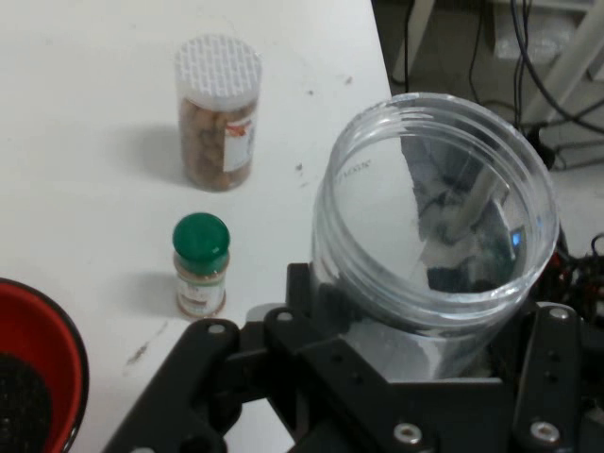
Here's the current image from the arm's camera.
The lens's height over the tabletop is forty-two centimetres.
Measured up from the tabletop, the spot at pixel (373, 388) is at thirty-two centimetres.
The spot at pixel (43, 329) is four centimetres above the tabletop.
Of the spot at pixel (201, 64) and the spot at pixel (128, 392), the spot at pixel (128, 392) is lower.
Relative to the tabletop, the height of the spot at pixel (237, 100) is eleven centimetres.
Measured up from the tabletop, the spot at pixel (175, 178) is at zero centimetres.
